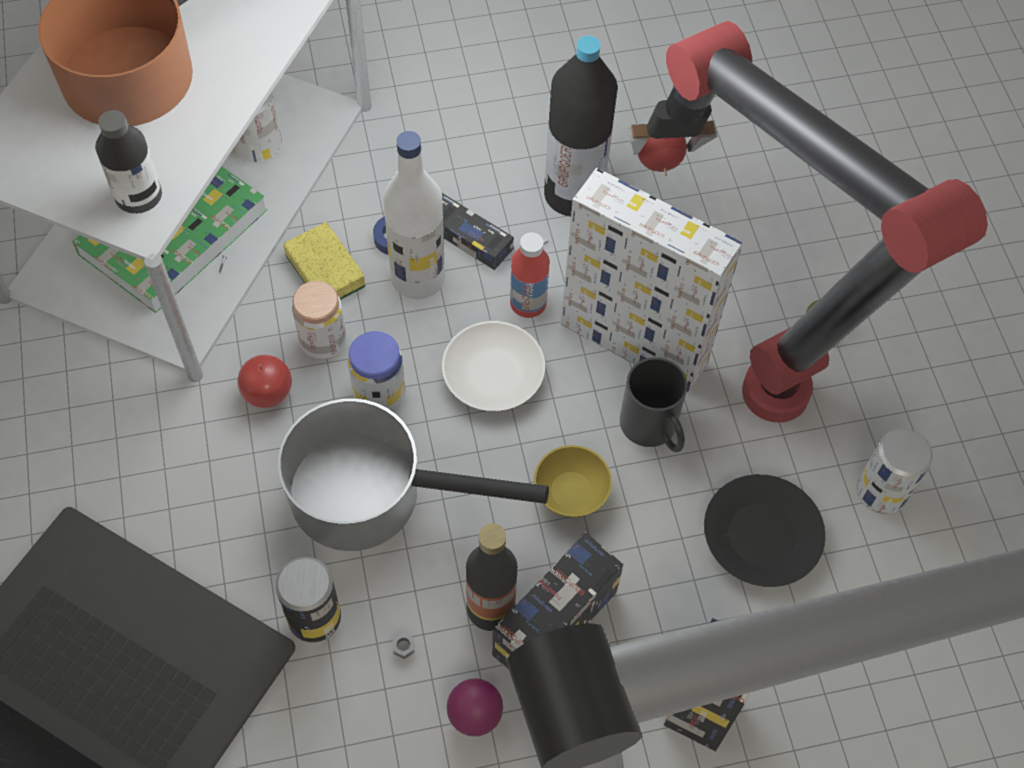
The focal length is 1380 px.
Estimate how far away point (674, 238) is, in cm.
163.4
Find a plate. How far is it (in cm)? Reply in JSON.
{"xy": [764, 530], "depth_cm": 176.8}
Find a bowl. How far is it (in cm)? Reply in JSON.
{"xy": [574, 480], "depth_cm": 179.6}
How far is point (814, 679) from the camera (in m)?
1.679
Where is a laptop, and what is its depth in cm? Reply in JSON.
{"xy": [122, 657], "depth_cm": 166.1}
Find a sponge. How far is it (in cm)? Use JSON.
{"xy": [324, 260], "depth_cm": 192.0}
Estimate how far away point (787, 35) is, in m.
2.179
